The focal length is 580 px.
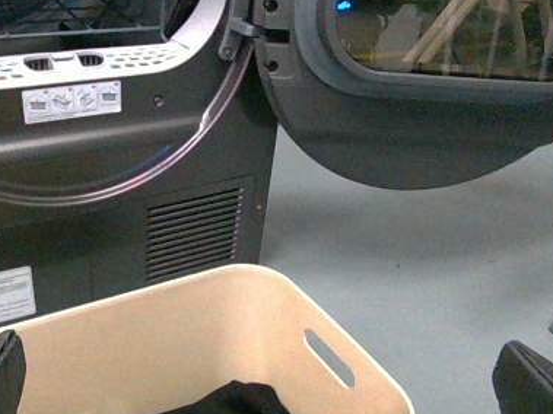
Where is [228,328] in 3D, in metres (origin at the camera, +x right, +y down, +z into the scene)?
(-0.053, 0.133, 0.628)

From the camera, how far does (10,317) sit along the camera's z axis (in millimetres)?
757

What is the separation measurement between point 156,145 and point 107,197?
0.316ft

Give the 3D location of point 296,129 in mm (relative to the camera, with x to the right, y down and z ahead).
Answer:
(25, -104, 803)

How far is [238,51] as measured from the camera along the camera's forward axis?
77.9cm

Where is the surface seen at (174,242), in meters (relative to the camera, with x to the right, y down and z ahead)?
(-0.152, 0.053, 0.855)

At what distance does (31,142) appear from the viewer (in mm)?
678

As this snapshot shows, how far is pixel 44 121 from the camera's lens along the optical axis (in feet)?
2.249

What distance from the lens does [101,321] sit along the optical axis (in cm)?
53.6

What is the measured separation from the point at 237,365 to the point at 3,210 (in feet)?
1.127

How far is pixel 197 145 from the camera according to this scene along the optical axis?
2.642 ft

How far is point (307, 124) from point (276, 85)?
0.237ft

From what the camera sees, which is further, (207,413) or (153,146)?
(153,146)

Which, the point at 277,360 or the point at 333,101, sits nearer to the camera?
the point at 277,360

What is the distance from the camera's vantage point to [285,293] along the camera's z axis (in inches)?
23.35

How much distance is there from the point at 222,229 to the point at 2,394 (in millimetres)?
806

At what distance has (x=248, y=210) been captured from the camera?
902mm

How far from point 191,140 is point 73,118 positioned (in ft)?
0.542

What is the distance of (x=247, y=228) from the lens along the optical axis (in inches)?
35.99

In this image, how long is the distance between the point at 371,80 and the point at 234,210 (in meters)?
0.271

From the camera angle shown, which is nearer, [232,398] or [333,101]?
[232,398]
